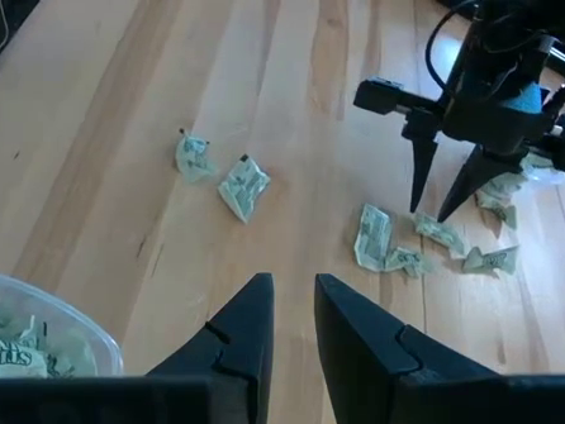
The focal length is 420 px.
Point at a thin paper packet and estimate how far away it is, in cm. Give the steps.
Position in the image: (245, 184)
Opposite edges: (227, 174), (257, 197)
Size in the image = sqrt((257 - 227)^2 + (197 - 174)^2) = 38 px
Physical size: about 2.9 cm
Depth = focal length * physical size / size in the image = 420 * 2.9 / 38 = 32.1 cm
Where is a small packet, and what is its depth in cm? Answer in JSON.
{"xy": [438, 232], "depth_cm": 37.7}
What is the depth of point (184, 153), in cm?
29.6
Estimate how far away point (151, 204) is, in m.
0.282
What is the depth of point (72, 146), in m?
0.278
